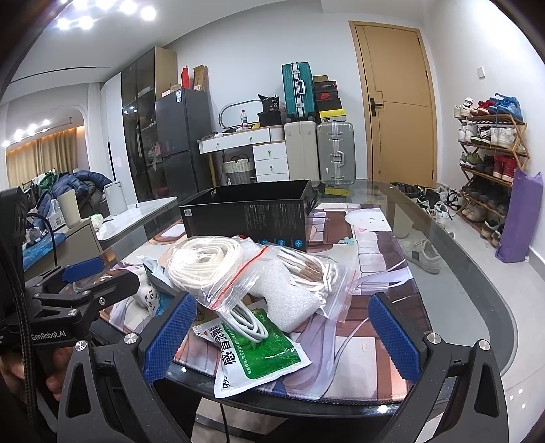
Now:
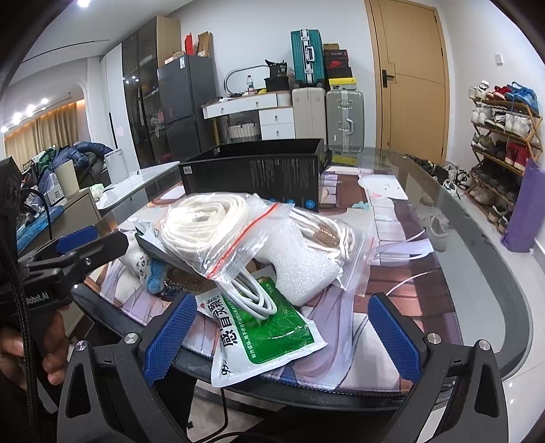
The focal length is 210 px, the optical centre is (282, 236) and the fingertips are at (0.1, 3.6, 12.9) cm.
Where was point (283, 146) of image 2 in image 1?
[274, 187]
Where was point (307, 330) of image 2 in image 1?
[294, 351]
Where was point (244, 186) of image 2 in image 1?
[238, 228]
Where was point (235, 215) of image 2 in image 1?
[232, 257]
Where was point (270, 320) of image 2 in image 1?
[263, 343]
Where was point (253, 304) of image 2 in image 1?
[249, 330]
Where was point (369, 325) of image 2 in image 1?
[349, 346]
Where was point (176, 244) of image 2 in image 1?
[182, 281]
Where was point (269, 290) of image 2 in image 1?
[262, 320]
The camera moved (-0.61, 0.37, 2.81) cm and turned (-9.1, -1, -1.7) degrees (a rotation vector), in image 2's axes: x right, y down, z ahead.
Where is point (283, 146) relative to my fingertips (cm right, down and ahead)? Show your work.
In image 1: (274, 187)
Lens distortion: small
Without the rotation = (274, 187) rotated by (9.1, 1, 1.7) degrees = (279, 150)
Shift in x = 279 - 283 = -4 px, too small to triangulate
Depth ≈ 30.8 cm
Right of the camera ≈ 0.2 cm
Down from the camera ≈ -14.2 cm
Offset = (right, down, depth) - fingertips = (0.2, -14.2, 30.8) - (0.1, 3.6, 12.9) = (0.1, -17.8, 17.9) cm
Would the fingertips close on that exact spot? no
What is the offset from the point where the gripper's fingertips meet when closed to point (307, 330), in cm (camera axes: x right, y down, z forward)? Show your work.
In image 1: (294, 351)
Lens distortion: too large to triangulate
Depth ≈ 11.8 cm
Right of the camera ≈ 1.5 cm
Down from the camera ≈ 5.7 cm
Offset = (right, down, depth) - fingertips = (1.5, 5.7, 11.8) - (0.1, 3.6, 12.9) = (1.4, 2.1, -1.1) cm
Would the fingertips close on that exact spot? maybe
